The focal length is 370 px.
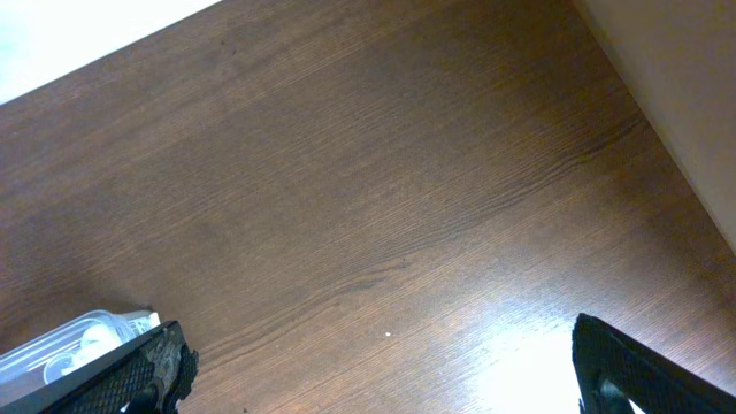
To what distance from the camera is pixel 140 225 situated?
1.487 ft

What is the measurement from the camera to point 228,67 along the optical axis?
0.48m

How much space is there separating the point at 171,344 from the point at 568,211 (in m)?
0.49

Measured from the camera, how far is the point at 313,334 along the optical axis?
442 millimetres

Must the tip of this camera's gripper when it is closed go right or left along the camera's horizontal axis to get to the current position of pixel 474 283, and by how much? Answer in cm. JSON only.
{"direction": "right", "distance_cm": 13.4}

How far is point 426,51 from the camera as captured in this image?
49.6 centimetres

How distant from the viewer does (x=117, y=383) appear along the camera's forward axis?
2.81 inches

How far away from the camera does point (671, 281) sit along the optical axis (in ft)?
1.52

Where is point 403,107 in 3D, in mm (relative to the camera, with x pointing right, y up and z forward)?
(50, 127, 484)

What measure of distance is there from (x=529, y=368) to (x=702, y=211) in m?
0.31

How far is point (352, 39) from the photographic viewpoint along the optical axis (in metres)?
0.49

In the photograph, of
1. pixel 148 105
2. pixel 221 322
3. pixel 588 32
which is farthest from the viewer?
pixel 588 32

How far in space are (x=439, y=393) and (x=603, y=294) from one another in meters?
0.24

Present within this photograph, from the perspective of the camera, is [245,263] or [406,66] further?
[406,66]

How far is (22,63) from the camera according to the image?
0.43 meters

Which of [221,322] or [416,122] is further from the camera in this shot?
[416,122]

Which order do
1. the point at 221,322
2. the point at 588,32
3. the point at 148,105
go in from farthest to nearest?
1. the point at 588,32
2. the point at 148,105
3. the point at 221,322

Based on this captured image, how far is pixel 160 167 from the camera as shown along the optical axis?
46.4 centimetres

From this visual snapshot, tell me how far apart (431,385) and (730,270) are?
15.99 inches

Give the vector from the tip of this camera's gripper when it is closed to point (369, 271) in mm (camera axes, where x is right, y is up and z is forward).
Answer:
(6, -46, 359)

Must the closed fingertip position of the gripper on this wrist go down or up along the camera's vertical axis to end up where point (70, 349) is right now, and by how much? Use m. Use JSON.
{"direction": "down", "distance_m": 0.096}

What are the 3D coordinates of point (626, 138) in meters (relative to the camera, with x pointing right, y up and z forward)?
(0.345, 0.088, 0.488)

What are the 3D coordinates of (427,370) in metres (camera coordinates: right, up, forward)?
(0.074, -0.196, 0.441)

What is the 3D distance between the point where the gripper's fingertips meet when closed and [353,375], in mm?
381

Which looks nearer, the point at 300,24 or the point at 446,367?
the point at 446,367

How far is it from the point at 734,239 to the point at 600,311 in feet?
0.65

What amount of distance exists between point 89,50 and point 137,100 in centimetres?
8.1
